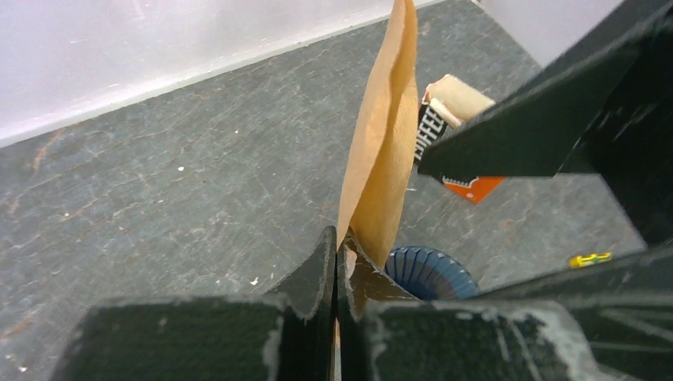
I'd like the distance from the camera to pixel (559, 75).
Answer: 11.3 cm.
I'd like the distance from the camera to the tan paper cone coffee filter at (385, 152).
Answer: 11.1 cm.
I'd like the distance from the camera to pixel (394, 105).
Answer: 10.7 cm.
I'd like the distance from the camera to pixel (359, 302).
Answer: 7.3 cm.
I'd like the distance from the camera to pixel (390, 187).
Answer: 11.6 cm.
I'd like the distance from the camera to pixel (31, 96).
Answer: 49.3 cm.
How far is pixel (621, 259) from me, looking through this camera?
Answer: 7.7 cm.
how far away is pixel (519, 204) from the camera in this shot
Answer: 49.8 cm.
